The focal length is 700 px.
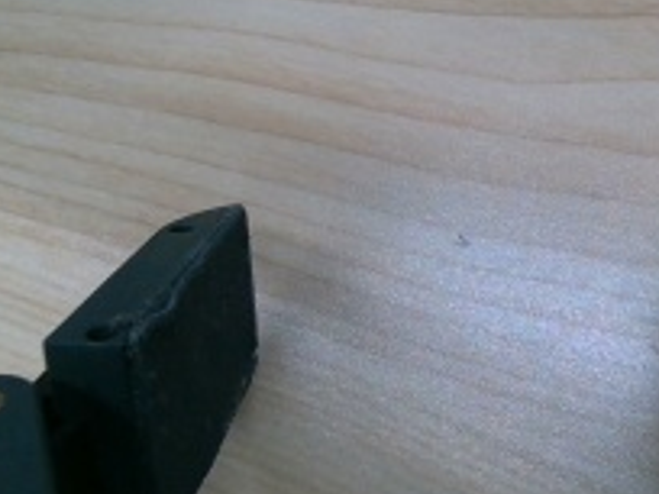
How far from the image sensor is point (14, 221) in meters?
0.12

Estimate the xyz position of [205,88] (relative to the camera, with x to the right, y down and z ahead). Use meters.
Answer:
(-0.022, -0.029, 0.133)

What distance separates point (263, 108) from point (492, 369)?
6.2 centimetres

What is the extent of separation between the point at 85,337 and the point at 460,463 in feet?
0.18

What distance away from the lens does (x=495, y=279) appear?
10.8 cm

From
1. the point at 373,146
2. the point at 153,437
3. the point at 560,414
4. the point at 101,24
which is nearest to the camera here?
the point at 153,437

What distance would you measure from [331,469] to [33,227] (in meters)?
0.06

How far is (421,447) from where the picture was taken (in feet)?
0.32

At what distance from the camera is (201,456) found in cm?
7.8

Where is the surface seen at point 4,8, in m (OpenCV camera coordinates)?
(-0.063, -0.047, 0.148)

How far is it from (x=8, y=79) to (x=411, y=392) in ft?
0.31

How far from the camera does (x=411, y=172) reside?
119 mm

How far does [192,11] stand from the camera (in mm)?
142

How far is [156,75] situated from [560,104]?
75mm

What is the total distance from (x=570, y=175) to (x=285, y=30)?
0.202ft

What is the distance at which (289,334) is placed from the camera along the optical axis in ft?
0.36

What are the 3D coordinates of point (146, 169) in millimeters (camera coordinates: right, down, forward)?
(-30, -13, 126)

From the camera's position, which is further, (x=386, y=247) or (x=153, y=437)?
(x=386, y=247)

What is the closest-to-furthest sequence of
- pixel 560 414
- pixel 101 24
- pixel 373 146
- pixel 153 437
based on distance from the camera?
1. pixel 153 437
2. pixel 560 414
3. pixel 373 146
4. pixel 101 24

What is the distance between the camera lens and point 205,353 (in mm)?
79

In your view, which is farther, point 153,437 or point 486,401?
point 486,401

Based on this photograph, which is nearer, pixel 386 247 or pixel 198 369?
pixel 198 369

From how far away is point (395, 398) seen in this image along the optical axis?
102mm
